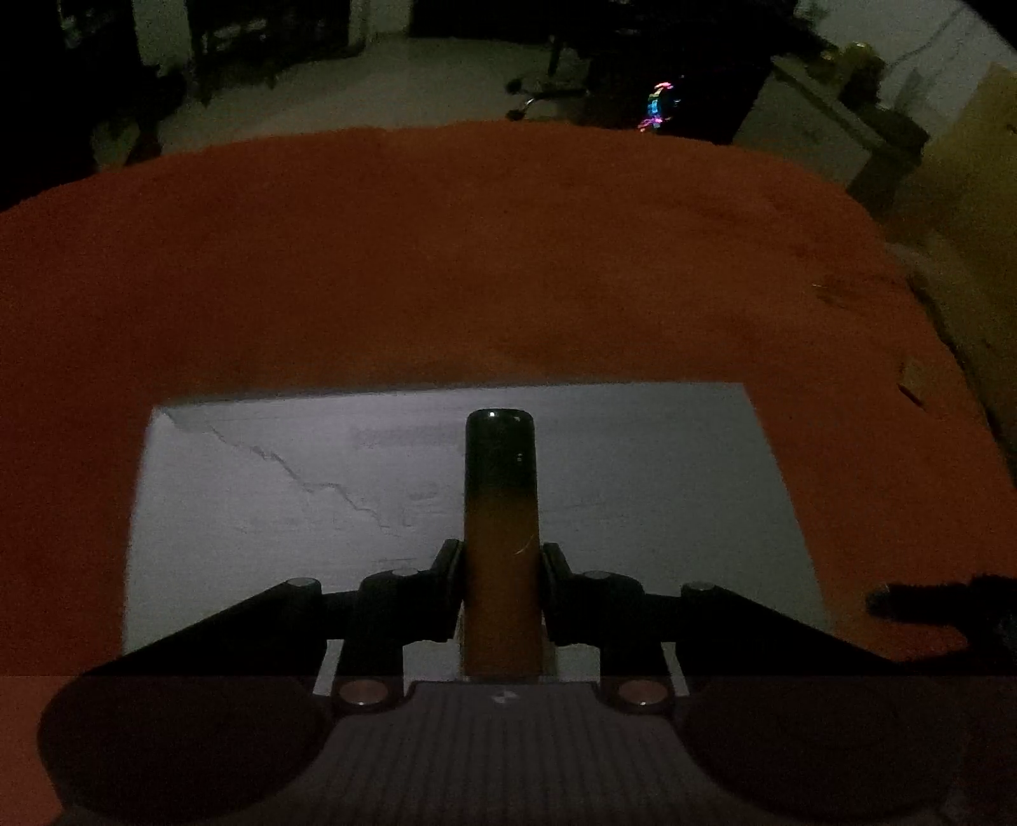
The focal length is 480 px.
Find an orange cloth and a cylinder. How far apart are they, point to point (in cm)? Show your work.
Orange cloth: at (445, 255), depth ≈ 34.0 cm
Cylinder: at (501, 496), depth ≈ 14.6 cm
Gap in the image plane ≈ 17.1 cm
Depth gap = 34.0 - 14.6 = 19.4 cm
Distance = √(gap in the image plane² + depth gap²) = √(17.1² + 19.4²) = 25.9 cm
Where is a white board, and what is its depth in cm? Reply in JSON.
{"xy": [286, 541], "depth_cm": 19.3}
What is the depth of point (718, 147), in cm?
54.1
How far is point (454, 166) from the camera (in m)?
0.404
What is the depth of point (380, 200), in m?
0.364
